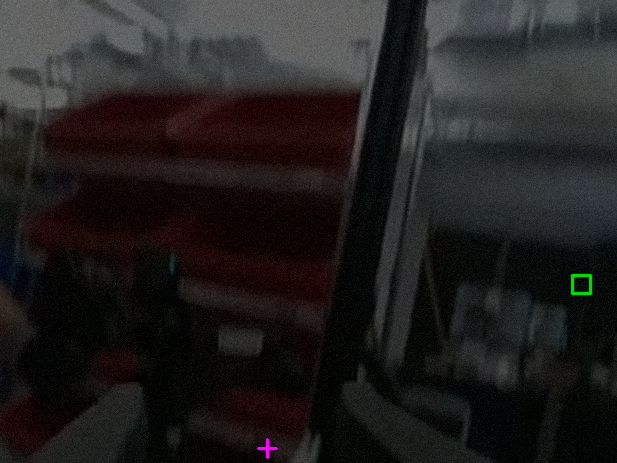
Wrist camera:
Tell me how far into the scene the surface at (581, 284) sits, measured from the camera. 403 cm.
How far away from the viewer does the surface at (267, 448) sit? 167 cm.
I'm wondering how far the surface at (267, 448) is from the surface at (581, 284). 282 cm.
